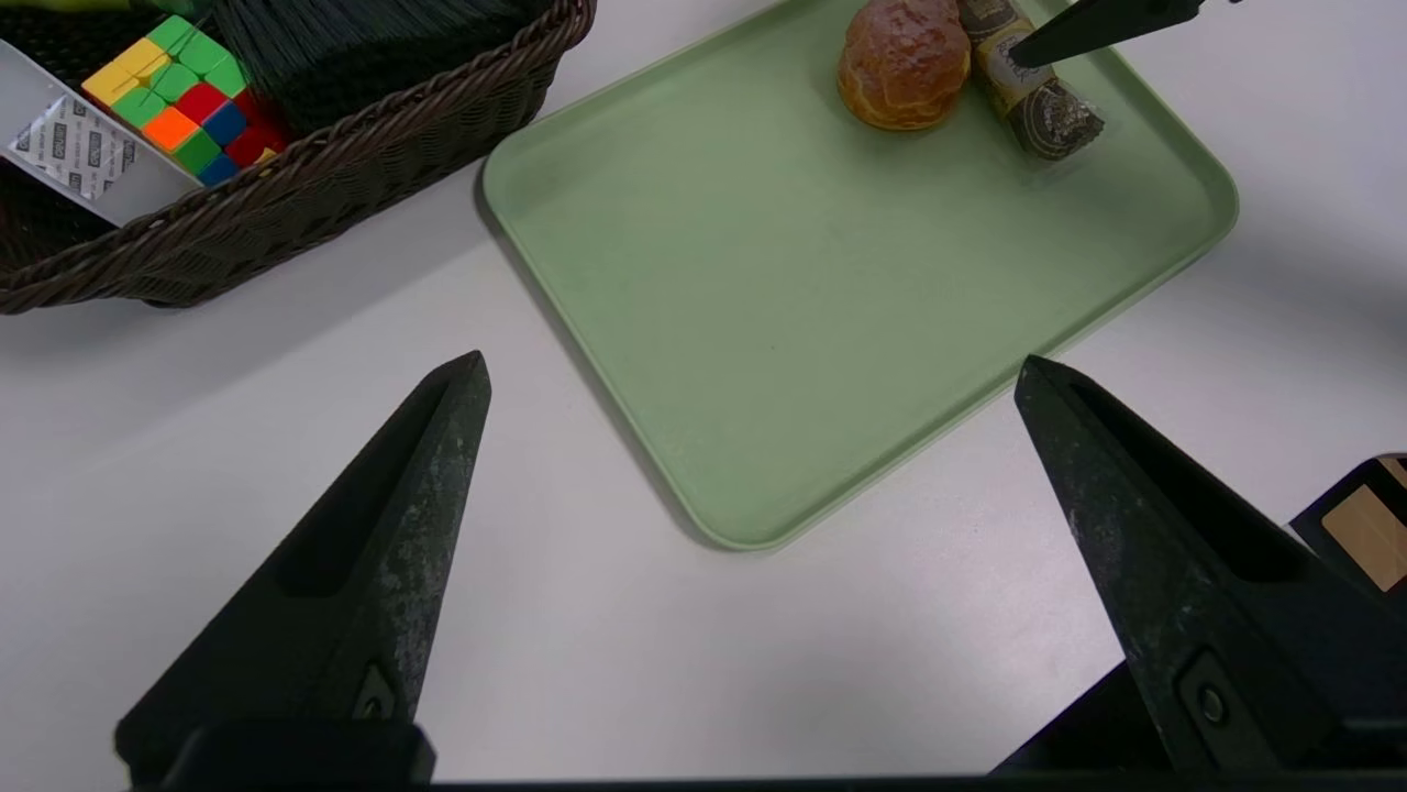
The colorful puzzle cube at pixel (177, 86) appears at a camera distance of 32.4 cm.
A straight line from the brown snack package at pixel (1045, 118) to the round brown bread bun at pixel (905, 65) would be 8.8 cm long.
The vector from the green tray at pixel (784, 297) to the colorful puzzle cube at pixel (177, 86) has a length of 30.8 cm.
